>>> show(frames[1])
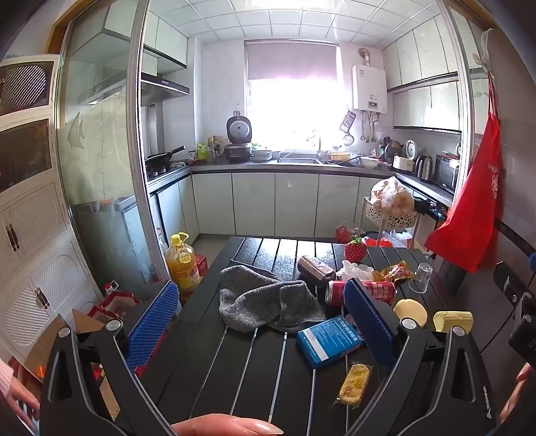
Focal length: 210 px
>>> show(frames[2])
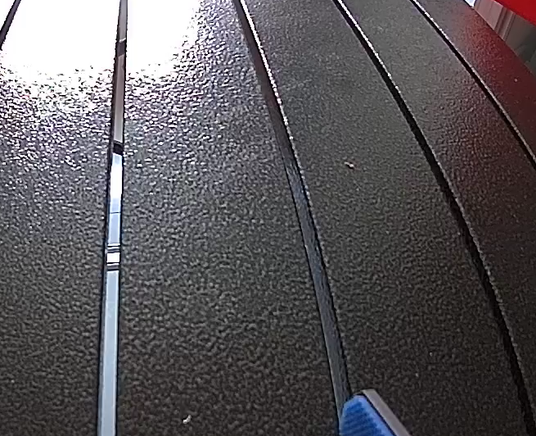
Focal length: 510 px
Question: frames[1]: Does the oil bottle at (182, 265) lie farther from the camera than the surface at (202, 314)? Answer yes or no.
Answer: Yes.

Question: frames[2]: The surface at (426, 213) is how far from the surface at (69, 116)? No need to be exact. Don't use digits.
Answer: One hundred thirty-four millimetres.

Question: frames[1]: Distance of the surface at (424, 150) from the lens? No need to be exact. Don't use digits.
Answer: One thousand five hundred fifty-seven millimetres.

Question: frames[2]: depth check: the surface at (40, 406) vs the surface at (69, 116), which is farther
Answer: The surface at (69, 116).

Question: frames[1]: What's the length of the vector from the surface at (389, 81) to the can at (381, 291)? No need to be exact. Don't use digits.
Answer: Two thousand four hundred ninety-four millimetres.

